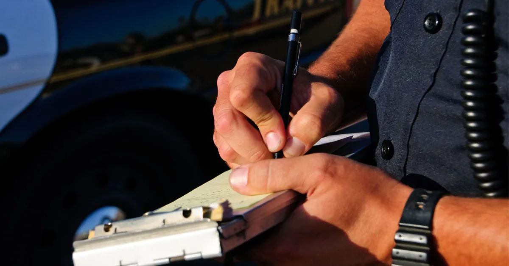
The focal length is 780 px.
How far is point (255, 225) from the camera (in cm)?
52.5
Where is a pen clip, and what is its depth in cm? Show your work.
Pixel: (297, 59)
Edge pixels: (294, 75), (300, 42)
Span in pixels = √((300 − 294)² + (75 − 42)²) = 34 px
Physical span ≈ 2.8 cm
Depth = focal length × physical span / span in pixels = 780 × 2.8 / 34 = 64.2 cm
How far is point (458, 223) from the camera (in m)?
0.540
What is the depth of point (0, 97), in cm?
99.6
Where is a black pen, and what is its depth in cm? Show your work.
Pixel: (290, 71)
Edge pixels: (279, 157), (297, 11)
Span in pixels = √((297 − 279)² + (157 − 11)²) = 147 px
Physical span ≈ 12.4 cm
Depth = focal length × physical span / span in pixels = 780 × 12.4 / 147 = 65.8 cm
